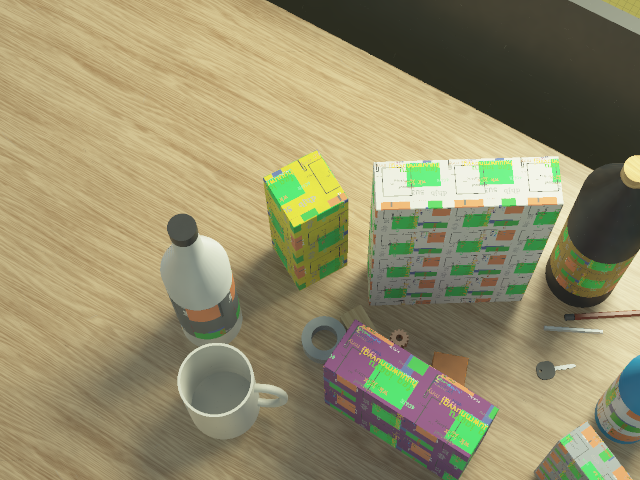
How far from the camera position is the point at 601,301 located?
4.790 ft

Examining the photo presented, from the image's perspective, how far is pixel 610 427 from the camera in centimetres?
137.1

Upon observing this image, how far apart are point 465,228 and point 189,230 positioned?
28.9 centimetres

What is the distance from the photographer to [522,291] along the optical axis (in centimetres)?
143.6

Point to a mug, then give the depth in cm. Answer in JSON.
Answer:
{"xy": [222, 390], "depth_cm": 142.9}

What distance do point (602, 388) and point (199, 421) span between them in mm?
486

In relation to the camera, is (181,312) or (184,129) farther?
(184,129)

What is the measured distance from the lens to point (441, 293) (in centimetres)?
143.5

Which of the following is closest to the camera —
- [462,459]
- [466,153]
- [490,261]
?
[462,459]

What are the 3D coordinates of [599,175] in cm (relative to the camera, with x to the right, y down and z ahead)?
(29.6, -6.8, 125.3)

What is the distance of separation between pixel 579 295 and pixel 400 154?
0.299 m

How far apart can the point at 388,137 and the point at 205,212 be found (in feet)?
0.853

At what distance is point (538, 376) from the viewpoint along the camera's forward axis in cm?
143.1

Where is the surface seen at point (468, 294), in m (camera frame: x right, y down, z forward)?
(0.181, 0.066, 1.441)

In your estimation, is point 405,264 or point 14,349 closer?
point 405,264

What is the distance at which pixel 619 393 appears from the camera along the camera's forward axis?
129.2 cm

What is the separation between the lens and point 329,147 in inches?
61.13

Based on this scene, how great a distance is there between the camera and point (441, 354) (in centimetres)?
140.3
